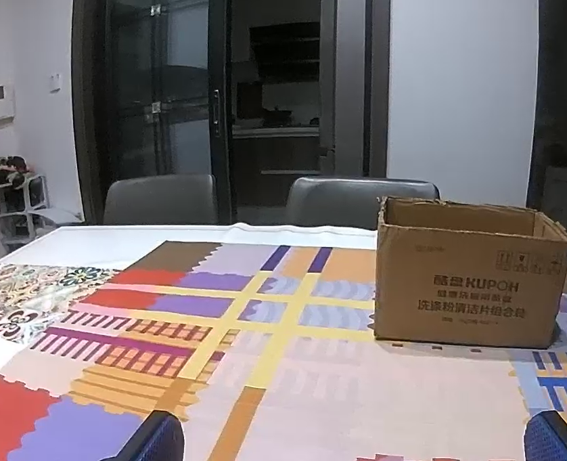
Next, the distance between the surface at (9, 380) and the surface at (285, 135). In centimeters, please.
about 338.9 cm

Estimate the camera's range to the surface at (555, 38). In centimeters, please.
about 291.7 cm

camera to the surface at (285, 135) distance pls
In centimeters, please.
about 365.8 cm

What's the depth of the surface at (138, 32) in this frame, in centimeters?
about 185.5 cm

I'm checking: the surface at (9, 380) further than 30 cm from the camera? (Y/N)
Y

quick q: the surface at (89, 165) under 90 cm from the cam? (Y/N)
N

